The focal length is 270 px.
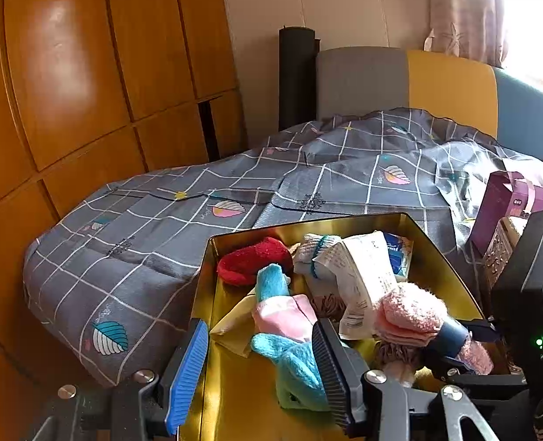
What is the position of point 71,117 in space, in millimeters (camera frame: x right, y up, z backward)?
(-573, 323, -589)

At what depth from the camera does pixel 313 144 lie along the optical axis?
0.695m

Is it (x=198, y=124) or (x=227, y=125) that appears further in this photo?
(x=227, y=125)

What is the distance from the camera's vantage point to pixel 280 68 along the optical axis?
1.133 meters

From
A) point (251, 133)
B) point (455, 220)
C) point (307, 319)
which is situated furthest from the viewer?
point (251, 133)

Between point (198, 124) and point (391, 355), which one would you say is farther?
point (198, 124)

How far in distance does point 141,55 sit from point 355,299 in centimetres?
102.6

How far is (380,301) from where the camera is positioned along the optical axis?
200 mm

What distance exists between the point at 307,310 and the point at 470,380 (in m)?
0.158

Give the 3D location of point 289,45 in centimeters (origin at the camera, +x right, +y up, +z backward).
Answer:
(8.8, 80.3, -104.9)

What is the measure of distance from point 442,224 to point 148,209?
23.21 inches

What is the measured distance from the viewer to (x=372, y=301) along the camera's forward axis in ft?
0.723

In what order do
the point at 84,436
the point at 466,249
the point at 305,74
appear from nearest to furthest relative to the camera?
the point at 84,436, the point at 466,249, the point at 305,74

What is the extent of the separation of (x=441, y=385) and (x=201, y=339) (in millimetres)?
234

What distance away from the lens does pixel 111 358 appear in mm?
256

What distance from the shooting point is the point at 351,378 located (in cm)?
7.2

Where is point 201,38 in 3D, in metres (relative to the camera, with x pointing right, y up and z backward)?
(-0.311, 0.876, -1.037)

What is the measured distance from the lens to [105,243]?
47.4 centimetres

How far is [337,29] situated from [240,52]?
542mm

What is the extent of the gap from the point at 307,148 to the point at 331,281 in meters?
0.486

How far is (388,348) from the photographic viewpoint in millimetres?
194

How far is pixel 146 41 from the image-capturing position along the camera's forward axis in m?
0.769

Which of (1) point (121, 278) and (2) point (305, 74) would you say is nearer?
(1) point (121, 278)
